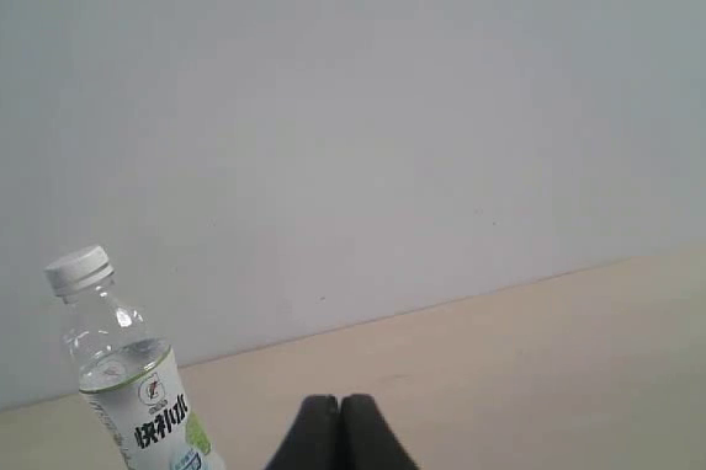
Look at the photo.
- Determine the physical width of the cap.
- Just about 0.025 meters.
